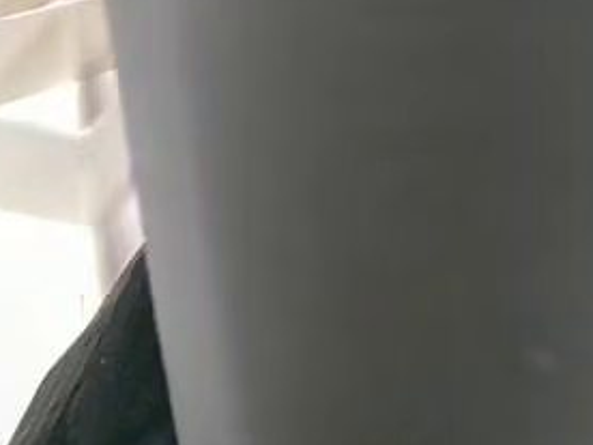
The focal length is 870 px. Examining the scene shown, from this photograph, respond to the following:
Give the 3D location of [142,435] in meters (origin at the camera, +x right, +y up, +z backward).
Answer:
(-0.010, -0.014, -0.063)

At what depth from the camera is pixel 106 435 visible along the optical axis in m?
0.06

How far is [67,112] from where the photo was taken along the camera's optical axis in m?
0.27

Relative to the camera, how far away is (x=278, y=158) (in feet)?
0.17

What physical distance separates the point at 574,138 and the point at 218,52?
0.067ft

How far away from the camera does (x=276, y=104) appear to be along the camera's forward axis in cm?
4.9

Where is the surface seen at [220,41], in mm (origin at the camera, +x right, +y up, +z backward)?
(-4, 10, -49)

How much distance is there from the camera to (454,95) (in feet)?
0.15

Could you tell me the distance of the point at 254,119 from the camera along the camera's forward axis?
0.05m

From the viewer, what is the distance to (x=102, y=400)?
6.5 centimetres

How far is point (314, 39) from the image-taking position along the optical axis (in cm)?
4.6

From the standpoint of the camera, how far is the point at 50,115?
27.5 cm

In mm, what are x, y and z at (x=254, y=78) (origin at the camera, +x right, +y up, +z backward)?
(-2, 8, -49)
